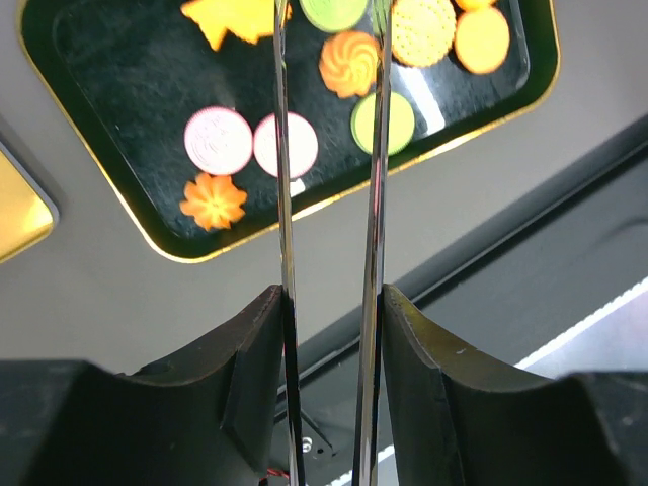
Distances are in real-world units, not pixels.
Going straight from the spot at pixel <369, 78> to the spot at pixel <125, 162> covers 176 mm.
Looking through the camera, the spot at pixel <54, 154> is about 261 mm away.
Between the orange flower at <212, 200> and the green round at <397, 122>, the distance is 143 mm.
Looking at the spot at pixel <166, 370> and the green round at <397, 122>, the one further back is the green round at <397, 122>.
